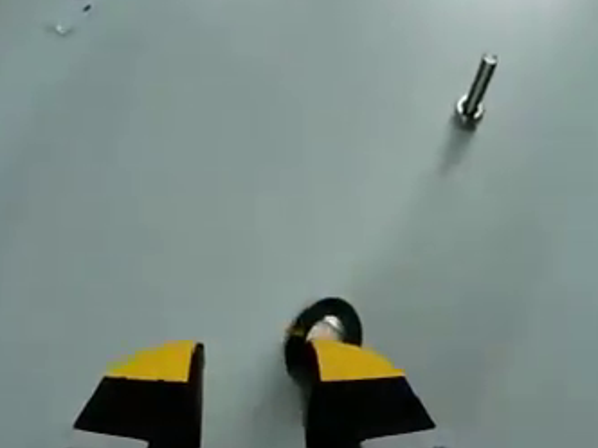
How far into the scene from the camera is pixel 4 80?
0.30 m

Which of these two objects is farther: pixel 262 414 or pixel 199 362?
pixel 262 414

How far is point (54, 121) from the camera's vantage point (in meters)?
0.27

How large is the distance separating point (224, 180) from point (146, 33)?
7.06 inches

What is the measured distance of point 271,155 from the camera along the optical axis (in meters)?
0.24

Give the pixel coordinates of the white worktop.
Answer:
(238,96)

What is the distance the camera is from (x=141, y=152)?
24.8 cm

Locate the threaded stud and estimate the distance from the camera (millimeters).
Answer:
(474, 89), 201 millimeters

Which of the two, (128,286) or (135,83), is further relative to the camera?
(135,83)

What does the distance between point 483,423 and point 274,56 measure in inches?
11.17

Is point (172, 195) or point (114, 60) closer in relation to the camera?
point (172, 195)

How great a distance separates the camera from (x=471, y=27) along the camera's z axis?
0.26 meters

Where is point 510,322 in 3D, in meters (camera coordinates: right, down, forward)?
(0.123, 0.060, 0.190)

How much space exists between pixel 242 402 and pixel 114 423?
133mm

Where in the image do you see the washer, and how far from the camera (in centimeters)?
(323, 322), 19.4 centimeters

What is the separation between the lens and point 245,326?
0.670 feet

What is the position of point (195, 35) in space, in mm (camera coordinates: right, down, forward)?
(-85, -159, 284)

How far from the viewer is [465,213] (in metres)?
0.21

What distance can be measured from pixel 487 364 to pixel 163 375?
174 millimetres

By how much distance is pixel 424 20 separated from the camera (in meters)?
0.27
